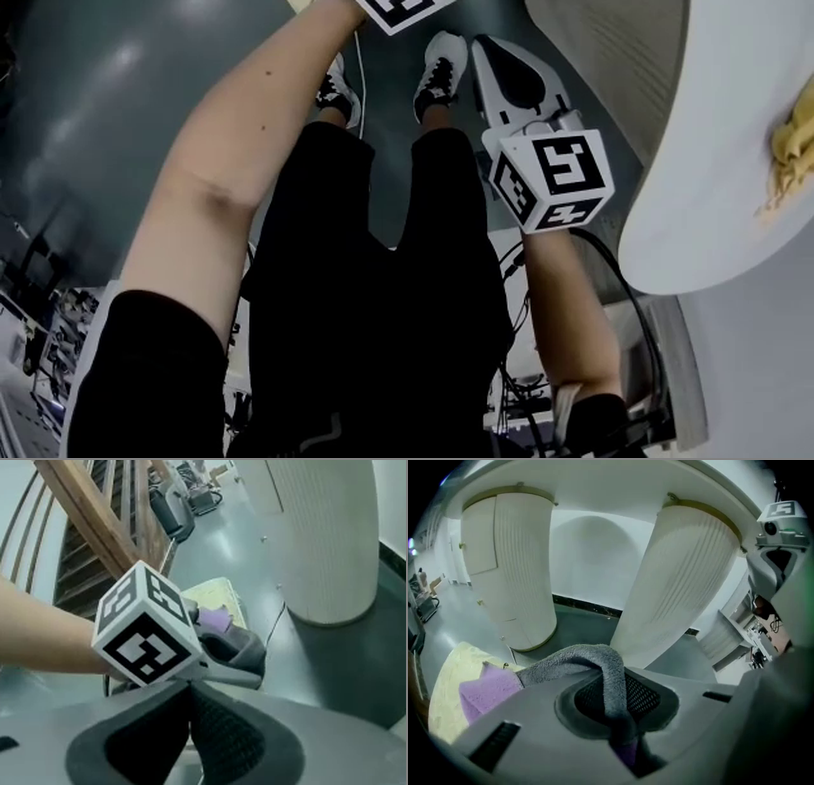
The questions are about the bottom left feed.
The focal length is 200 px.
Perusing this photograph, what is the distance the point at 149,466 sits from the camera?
2.005 m

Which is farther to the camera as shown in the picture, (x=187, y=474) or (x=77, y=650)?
(x=187, y=474)

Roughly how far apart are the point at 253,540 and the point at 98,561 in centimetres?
138.7

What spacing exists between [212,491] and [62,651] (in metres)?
3.151

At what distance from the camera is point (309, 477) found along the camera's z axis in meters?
0.342

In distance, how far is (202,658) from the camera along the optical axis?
0.200m

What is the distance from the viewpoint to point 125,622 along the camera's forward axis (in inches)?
5.22

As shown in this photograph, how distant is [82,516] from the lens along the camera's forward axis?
77.0 cm

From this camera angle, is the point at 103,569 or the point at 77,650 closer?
the point at 77,650

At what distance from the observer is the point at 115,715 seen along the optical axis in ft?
0.249

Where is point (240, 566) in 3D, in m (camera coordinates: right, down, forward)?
(0.258, -0.382, 1.293)

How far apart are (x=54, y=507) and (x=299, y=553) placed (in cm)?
293.9

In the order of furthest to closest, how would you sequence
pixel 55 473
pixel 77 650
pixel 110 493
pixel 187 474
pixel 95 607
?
pixel 187 474 > pixel 95 607 > pixel 110 493 > pixel 55 473 > pixel 77 650

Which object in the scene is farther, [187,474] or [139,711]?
[187,474]

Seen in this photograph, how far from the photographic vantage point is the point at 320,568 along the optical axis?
0.525 meters

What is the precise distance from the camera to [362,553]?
46.6 cm

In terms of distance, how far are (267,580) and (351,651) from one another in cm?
59.0

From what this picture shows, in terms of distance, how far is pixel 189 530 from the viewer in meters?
2.179

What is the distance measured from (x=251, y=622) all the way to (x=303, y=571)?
0.394 meters

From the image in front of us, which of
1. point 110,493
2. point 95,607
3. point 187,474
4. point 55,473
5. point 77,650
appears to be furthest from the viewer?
point 187,474

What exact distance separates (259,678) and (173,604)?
0.478ft

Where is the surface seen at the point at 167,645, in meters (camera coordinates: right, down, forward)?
(-0.026, 0.017, 0.145)

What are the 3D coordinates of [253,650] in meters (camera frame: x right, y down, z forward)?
(0.062, 0.036, 0.245)
